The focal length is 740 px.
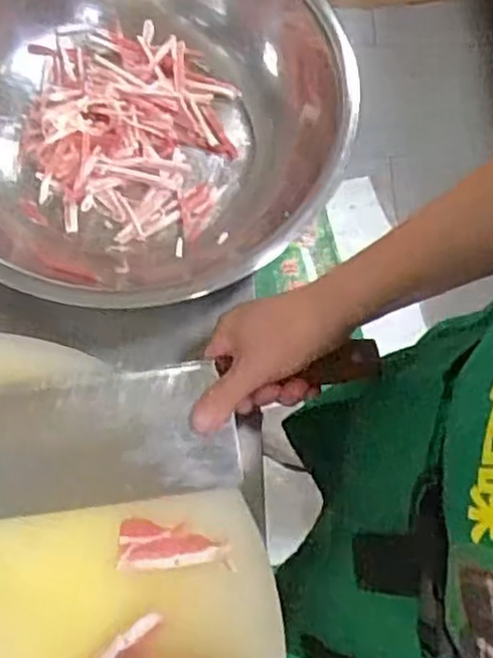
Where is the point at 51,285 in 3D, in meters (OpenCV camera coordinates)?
(-0.146, -0.033, 0.552)

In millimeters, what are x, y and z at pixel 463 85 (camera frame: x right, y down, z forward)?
(557, -628, 1894)

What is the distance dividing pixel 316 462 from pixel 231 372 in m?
0.24

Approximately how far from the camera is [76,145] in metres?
0.67

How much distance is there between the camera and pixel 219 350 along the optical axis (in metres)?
0.56

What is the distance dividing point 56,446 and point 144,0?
0.43 meters

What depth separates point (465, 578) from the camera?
0.33m

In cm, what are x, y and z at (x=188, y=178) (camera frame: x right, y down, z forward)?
(-5.4, -13.9, 67.8)

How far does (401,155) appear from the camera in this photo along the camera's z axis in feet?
6.09

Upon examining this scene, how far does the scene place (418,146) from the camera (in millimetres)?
1833

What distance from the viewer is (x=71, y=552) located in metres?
0.53

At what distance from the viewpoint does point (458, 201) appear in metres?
0.47

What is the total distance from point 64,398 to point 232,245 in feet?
0.69

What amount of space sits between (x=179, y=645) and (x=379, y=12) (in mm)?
1651

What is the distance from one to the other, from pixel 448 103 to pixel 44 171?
144.3cm

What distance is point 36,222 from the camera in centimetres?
66.6

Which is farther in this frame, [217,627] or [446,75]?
[446,75]

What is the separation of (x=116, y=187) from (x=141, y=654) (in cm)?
38.8

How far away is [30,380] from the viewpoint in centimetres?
55.8

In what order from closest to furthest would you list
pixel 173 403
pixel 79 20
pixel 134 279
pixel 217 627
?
pixel 217 627 → pixel 173 403 → pixel 134 279 → pixel 79 20

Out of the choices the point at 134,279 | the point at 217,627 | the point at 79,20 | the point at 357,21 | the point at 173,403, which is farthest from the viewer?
the point at 357,21

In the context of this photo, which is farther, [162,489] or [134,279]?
[134,279]

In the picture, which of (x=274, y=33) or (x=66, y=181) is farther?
(x=274, y=33)
